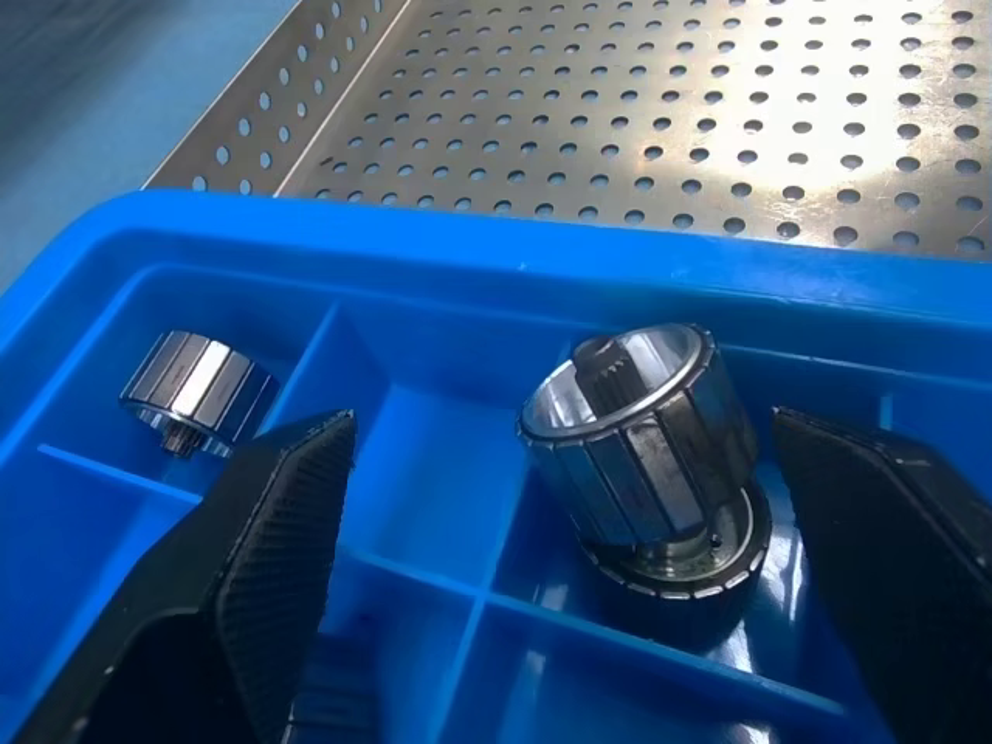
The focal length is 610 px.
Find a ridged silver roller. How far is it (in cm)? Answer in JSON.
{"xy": [197, 391], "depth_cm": 13.9}
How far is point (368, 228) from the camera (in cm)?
12.5
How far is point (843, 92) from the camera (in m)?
0.199
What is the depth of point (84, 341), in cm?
14.1
